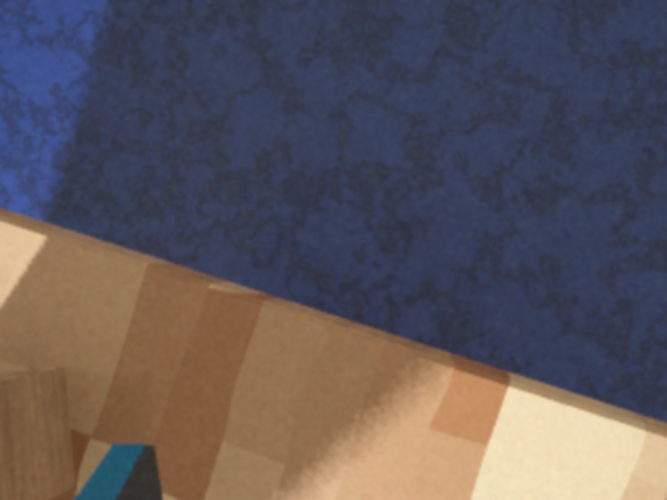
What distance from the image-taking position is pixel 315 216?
119.2 cm

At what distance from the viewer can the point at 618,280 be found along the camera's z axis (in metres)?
1.107

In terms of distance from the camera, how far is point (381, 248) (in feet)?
3.844

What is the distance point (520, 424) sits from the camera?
9.97 inches

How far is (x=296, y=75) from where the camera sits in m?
1.205

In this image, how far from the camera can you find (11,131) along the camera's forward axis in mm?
1283

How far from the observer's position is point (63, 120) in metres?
1.269

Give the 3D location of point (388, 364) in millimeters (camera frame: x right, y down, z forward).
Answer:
(20, 41, 262)

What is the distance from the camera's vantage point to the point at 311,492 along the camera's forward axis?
0.265 m

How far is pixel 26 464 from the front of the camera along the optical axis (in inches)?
9.95
